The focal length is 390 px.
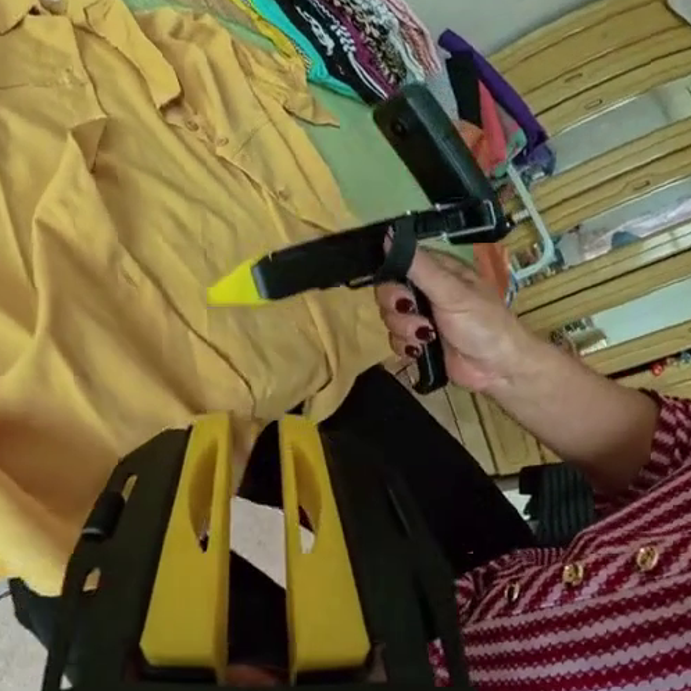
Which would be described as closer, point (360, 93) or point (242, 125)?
point (242, 125)

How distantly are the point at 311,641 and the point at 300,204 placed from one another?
1.841ft

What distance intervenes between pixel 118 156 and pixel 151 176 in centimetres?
4.3

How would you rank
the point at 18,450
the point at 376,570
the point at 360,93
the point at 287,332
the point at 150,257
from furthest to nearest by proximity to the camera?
the point at 360,93
the point at 287,332
the point at 150,257
the point at 18,450
the point at 376,570

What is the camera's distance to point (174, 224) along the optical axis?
0.363 metres

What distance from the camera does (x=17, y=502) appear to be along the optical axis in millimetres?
160

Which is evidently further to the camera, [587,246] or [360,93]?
[587,246]

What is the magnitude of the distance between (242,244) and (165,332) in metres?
0.161

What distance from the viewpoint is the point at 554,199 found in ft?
6.046

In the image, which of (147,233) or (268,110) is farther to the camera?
(268,110)

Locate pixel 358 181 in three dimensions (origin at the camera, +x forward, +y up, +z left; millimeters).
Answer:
(788, 338, -37)

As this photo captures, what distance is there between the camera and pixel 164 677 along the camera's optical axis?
45 millimetres

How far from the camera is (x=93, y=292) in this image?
0.881ft

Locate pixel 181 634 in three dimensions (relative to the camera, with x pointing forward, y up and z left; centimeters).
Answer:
(5.0, -4.9, 2.7)

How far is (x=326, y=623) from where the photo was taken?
59 millimetres

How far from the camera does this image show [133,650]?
4.6 cm

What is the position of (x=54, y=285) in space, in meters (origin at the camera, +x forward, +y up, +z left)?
(0.243, 0.057, 0.214)

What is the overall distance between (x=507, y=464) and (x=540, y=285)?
0.998 m

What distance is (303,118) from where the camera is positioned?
0.728 meters

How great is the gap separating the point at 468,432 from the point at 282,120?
6.132ft

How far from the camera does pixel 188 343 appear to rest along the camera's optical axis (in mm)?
318

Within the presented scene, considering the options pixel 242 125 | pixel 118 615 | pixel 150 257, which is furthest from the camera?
pixel 242 125

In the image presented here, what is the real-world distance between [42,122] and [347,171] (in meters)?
0.578
